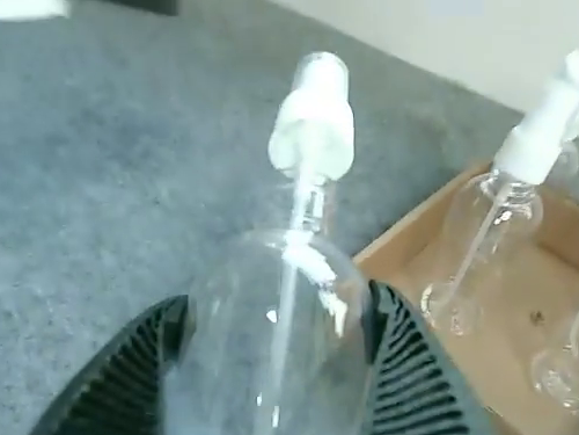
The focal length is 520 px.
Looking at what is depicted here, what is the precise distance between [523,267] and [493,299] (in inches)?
1.44

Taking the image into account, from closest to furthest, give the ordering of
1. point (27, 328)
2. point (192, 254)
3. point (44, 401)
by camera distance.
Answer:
point (44, 401) < point (27, 328) < point (192, 254)

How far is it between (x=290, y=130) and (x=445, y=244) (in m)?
0.23

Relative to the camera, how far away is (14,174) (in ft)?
1.22

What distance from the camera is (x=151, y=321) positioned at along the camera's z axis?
114 millimetres

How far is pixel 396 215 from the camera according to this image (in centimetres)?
36.2

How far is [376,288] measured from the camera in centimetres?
12.7

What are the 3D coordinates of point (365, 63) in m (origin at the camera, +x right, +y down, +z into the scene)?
(0.075, -0.152, 0.512)

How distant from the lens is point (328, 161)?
135mm

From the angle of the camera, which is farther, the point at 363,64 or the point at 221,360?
the point at 363,64

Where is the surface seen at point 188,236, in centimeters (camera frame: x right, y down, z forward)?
(-6.6, 1.2, 33.9)

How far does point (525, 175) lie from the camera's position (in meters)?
0.22

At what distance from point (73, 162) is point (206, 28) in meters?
0.24

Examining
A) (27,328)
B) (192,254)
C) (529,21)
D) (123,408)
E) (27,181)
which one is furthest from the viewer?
(529,21)

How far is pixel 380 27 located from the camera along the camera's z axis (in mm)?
525

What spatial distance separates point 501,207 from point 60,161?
0.30 metres

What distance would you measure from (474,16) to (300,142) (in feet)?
1.27

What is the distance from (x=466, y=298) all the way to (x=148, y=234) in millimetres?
202

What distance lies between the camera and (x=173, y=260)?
1.064 ft

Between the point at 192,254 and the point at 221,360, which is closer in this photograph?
the point at 221,360

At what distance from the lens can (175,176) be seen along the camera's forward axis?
37.9cm

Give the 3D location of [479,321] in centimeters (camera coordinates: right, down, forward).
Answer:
(11.0, 6.0, 30.3)

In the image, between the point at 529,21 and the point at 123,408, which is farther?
the point at 529,21
